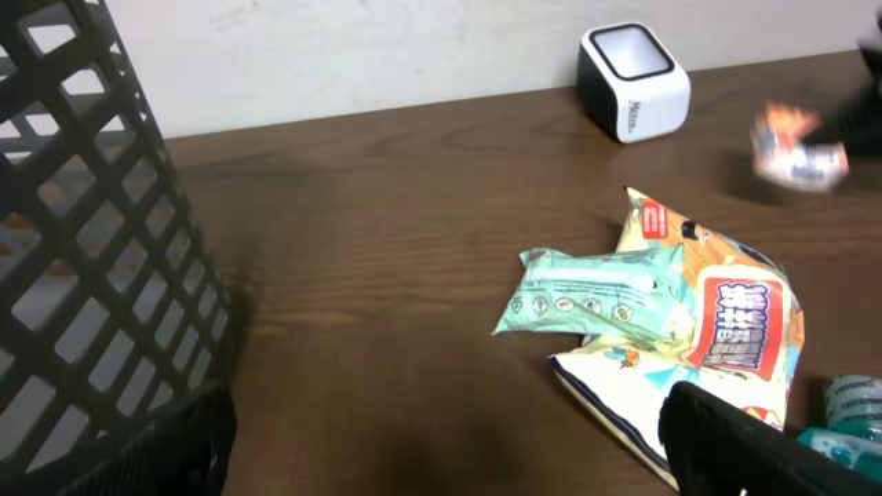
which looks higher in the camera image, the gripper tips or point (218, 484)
In the camera image, the gripper tips appear higher than point (218, 484).
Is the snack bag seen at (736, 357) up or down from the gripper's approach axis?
You'd move down.
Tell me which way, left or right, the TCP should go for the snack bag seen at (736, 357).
The answer is right.
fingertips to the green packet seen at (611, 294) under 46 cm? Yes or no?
yes
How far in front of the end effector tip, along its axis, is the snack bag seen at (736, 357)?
13.1 cm ahead.
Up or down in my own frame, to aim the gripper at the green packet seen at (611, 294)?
The gripper should go down.
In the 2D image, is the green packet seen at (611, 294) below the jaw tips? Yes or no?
No.
